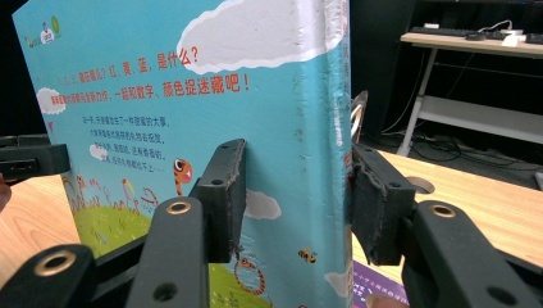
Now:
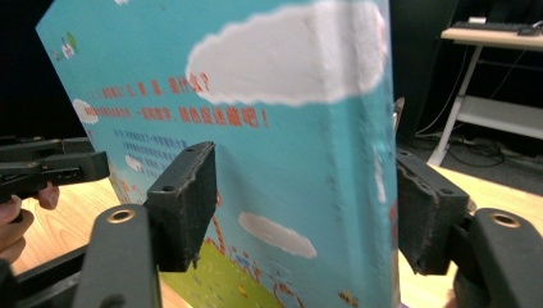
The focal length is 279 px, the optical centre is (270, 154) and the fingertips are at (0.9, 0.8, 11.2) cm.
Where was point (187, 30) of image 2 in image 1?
[186, 7]
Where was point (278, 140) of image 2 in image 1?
[256, 101]
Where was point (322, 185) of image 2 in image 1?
[291, 138]
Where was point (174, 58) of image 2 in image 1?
[167, 35]
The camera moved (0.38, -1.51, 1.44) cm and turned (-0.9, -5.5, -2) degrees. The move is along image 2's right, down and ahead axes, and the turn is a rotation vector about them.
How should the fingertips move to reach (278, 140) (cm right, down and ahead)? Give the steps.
Same point in image 1: (256, 101)
Lens distortion: small
With the camera's turn undone = (256, 101) rotated by (0.9, 5.5, 2) degrees = (285, 96)
Shift in y = 96 - 140 = -44 px
Pixels from centre = 96 - 154 = -58 px
Depth = (focal length * move down - pixels from centre * move ahead) / shift = (279 * (-1.51) - (-58) * 1.44) / (-44) = (-421.29 - (-83.52)) / (-44) = -337.77 / (-44) = 7.7 cm
Right of the camera = (x - centre x) * depth / focal length = (278 - 270) * 7.7 / 279 = 0.2 cm
Down from the camera = (y - centre y) * depth / focal length = (140 - 154) * 7.7 / 279 = -0.4 cm
From the fingertips = (right, down, depth) - fingertips = (0.2, -0.4, 7.7) - (0.9, 0.8, 11.2) = (-0.7, -1.2, -3.5) cm
Would closing now pinch that exact spot? no
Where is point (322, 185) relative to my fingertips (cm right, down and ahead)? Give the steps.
Same point in image 1: (291, 138)
Lens distortion: small
With the camera's turn undone = (291, 138) rotated by (0.9, 5.5, 2) degrees = (319, 135)
Shift in y = 135 - 185 = -50 px
Pixels from centre = 135 - 154 = -19 px
Depth = (focal length * move down - pixels from centre * move ahead) / shift = (279 * (-1.51) - (-19) * 1.44) / (-50) = (-421.29 - (-27.36)) / (-50) = -393.93 / (-50) = 7.9 cm
Right of the camera = (x - centre x) * depth / focal length = (322 - 270) * 7.9 / 279 = 1.5 cm
Down from the camera = (y - centre y) * depth / focal length = (185 - 154) * 7.9 / 279 = 0.9 cm
From the fingertips = (right, down, depth) - fingertips = (1.5, 0.9, 7.9) - (0.9, 0.8, 11.2) = (0.6, 0.1, -3.3) cm
Would closing now pinch that exact spot? maybe
